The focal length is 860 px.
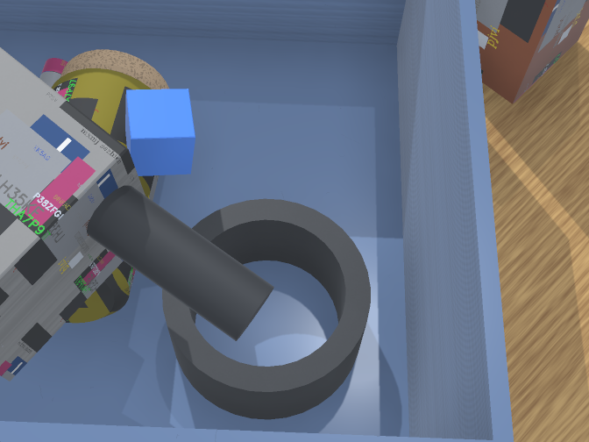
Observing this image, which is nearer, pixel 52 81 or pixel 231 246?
pixel 231 246

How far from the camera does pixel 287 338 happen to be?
454mm

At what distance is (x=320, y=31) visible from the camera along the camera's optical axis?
0.54m

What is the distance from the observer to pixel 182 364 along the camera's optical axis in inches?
16.68

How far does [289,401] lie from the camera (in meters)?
0.41

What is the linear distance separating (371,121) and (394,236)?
0.08 metres

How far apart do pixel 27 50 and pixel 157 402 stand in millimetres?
242

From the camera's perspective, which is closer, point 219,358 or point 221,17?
point 219,358

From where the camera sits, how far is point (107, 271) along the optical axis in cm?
36.9

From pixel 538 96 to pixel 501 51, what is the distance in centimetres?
4.7

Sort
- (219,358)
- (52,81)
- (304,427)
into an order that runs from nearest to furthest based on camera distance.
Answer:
(219,358) < (304,427) < (52,81)

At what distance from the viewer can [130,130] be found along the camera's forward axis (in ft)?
1.29

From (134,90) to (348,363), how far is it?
165 mm

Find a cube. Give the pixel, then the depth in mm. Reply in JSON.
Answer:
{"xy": [159, 131], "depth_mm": 397}

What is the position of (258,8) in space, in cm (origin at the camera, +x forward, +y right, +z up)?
(51.9, -2.2, 12.8)

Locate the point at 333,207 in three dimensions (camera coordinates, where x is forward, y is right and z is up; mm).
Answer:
(491, 22, 8)

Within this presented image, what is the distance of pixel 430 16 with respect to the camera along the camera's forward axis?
0.41 m

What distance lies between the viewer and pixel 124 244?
31.9 cm
